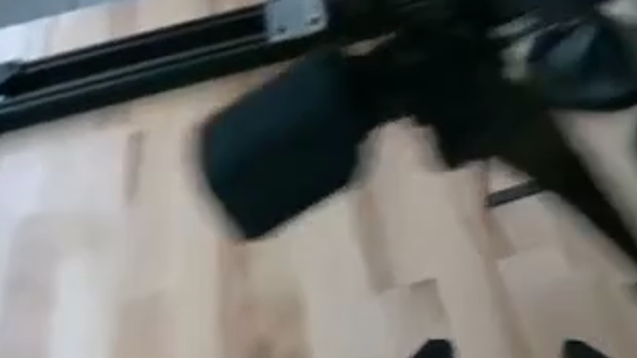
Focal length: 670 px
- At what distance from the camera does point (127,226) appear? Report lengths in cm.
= 55.5
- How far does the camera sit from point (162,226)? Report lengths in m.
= 0.545
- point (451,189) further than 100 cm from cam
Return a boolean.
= False
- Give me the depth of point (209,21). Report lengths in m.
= 0.706
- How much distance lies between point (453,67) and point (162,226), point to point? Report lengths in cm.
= 42.1
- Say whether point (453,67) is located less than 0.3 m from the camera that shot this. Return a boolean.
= True
